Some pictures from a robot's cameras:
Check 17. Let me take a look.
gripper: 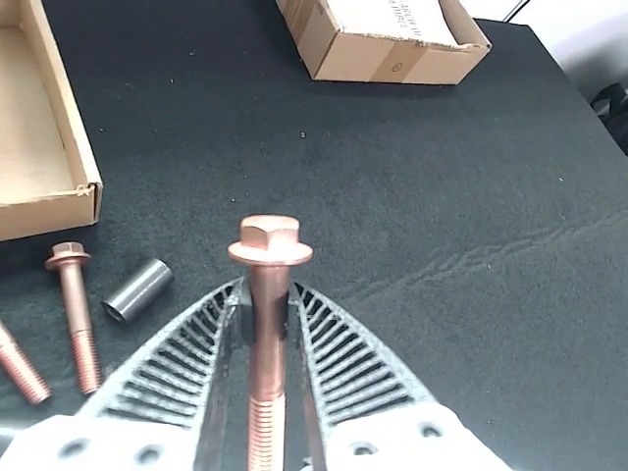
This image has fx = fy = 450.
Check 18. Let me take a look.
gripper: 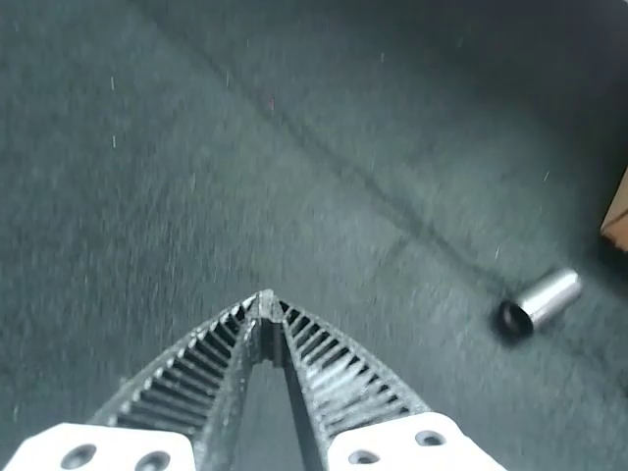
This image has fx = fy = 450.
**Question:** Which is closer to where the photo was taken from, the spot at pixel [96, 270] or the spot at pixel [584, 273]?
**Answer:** the spot at pixel [96, 270]

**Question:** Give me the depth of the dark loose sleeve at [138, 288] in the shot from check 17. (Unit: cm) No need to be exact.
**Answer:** roughly 22 centimeters

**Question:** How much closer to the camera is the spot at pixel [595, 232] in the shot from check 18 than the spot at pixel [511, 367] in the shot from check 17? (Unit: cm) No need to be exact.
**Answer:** 9 centimeters

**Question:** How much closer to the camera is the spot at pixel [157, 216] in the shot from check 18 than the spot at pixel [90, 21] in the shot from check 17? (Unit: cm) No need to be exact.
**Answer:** 12 centimeters

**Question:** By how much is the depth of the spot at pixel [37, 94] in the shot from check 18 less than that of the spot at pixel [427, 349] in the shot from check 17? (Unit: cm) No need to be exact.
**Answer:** 8 centimeters

